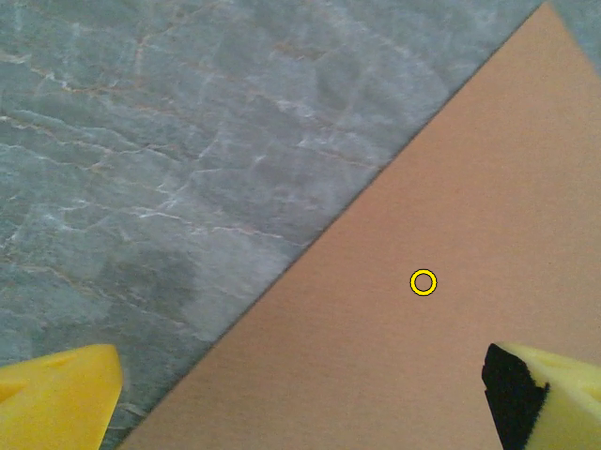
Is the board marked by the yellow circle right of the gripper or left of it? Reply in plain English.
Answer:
Right, that's it.
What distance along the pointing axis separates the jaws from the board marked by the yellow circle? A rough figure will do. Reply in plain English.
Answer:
3 inches more.
